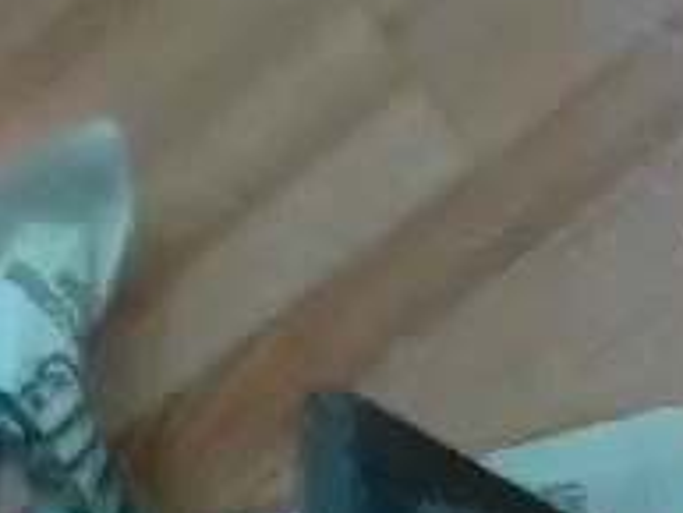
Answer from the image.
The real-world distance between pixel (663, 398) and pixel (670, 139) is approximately 26 mm.
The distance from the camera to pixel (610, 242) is 115 mm.
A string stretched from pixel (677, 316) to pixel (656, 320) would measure 2 mm.
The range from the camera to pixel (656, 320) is 119 mm.
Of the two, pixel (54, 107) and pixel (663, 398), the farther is pixel (663, 398).
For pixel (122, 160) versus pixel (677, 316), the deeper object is pixel (677, 316).
